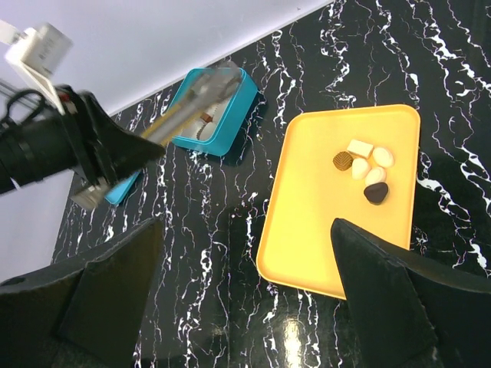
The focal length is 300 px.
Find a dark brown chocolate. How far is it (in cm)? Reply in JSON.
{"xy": [376, 192], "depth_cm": 42.8}
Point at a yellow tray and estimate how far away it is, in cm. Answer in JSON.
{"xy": [314, 193], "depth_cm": 49.6}
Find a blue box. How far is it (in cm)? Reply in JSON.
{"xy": [217, 146], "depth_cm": 61.4}
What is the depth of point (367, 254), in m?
0.103
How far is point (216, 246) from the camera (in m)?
0.561
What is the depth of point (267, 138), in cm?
59.9
